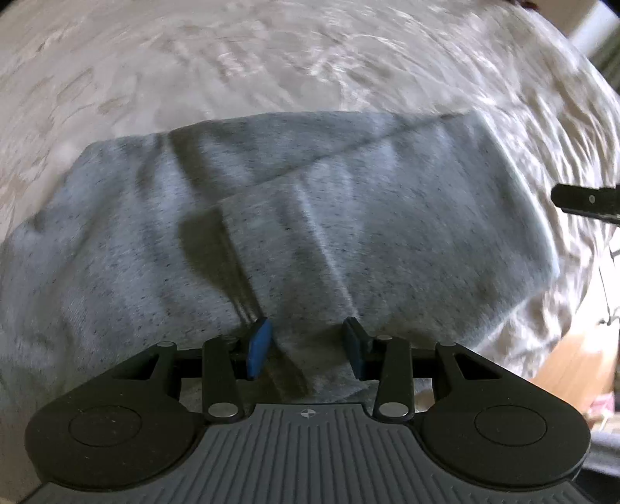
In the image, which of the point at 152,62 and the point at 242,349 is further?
the point at 152,62

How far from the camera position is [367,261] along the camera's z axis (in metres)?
0.15

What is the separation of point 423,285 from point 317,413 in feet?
0.35

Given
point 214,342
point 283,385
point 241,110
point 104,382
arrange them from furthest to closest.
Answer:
1. point 241,110
2. point 283,385
3. point 214,342
4. point 104,382

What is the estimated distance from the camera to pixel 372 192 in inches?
6.20

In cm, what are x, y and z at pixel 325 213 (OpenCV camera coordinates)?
(1.0, -2.5, 15.0)

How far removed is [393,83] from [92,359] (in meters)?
0.35

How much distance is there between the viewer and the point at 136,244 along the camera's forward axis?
14.9 cm

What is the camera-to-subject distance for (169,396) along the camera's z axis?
6.6 centimetres

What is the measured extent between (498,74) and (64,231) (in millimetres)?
559

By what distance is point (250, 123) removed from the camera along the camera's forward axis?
6.98 inches

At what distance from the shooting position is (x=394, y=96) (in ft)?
0.79

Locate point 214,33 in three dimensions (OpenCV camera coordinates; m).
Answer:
(-0.107, -0.265, 0.247)

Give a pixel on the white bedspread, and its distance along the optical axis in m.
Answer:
[271, 58], 0.240 m

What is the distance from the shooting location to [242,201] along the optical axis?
0.489ft

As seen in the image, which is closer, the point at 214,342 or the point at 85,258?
the point at 214,342

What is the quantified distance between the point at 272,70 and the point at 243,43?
0.07 metres

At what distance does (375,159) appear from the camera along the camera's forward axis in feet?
0.54
